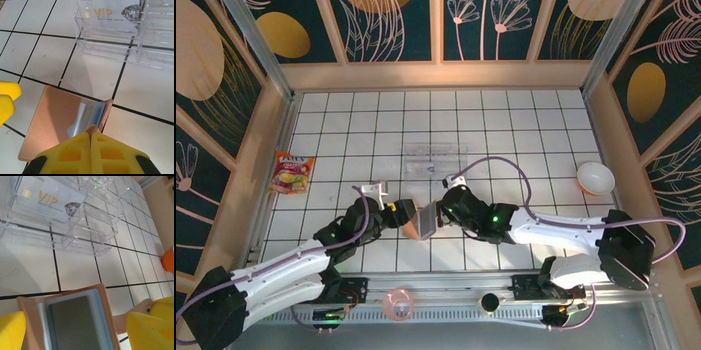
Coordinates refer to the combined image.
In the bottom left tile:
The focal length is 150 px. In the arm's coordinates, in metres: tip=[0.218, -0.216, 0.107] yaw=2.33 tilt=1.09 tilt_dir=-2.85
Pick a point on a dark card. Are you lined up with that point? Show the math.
Dark card: at (74, 328)
Where the gripper would land if it went straight down: (16, 325)
Gap right in the picture ~ 0.052 m
Gap up in the picture ~ -0.001 m
Picture right, in the arm's axes = (cos(yaw), sin(yaw)) = (cos(2.33), sin(2.33)) = (-0.688, 0.725)
Picture up, in the arm's axes = (-sin(yaw), cos(yaw)) = (-0.725, -0.688)
Move = gap right * picture right + gap up * picture up = 0.052 * (-0.688, 0.725) + (-0.001) * (-0.725, -0.688) = (-0.035, 0.038) m
Target = tip + move = (0.218, -0.216) + (-0.035, 0.038) = (0.183, -0.178) m
Distance to move = sqrt((-0.035)**2 + 0.038**2) = 0.052 m
Lined up (within 0.02 m)? 0.052 >= 0.02, so no
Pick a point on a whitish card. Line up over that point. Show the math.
Whitish card: at (50, 198)
Where the gripper would land if it went straight down: (16, 325)
Gap right in the picture ~ -0.005 m (measured parallel to the ground, though from here the point appears right of the landing spot)
Gap up in the picture ~ 0.146 m
Picture right, in the arm's axes = (cos(yaw), sin(yaw)) = (cos(2.33), sin(2.33)) = (-0.688, 0.725)
Picture up, in the arm's axes = (-sin(yaw), cos(yaw)) = (-0.725, -0.688)
Move = gap right * picture right + gap up * picture up = -0.005 * (-0.688, 0.725) + 0.146 * (-0.725, -0.688) = (-0.102, -0.104) m
Target = tip + move = (0.218, -0.216) + (-0.102, -0.104) = (0.116, -0.320) m
Distance to move = sqrt((-0.102)**2 + (-0.104)**2) = 0.146 m
Lined up before moving (within 0.02 m)? 0.146 >= 0.02, so no
